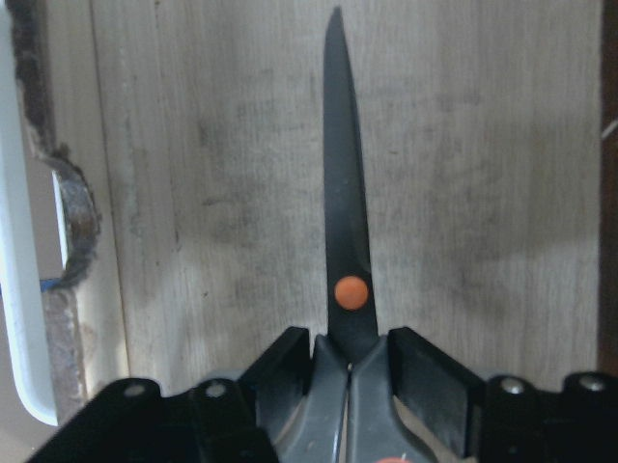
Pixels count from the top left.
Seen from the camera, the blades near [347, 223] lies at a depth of 14.1 cm.
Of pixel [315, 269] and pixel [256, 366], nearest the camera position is pixel [256, 366].
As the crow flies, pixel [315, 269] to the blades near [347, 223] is 6.6 cm.
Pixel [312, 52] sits 19.1 cm from the camera.
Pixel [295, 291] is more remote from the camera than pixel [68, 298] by 6.6 cm.
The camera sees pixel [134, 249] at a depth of 16.7 cm.
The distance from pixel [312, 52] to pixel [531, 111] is 9.7 cm.
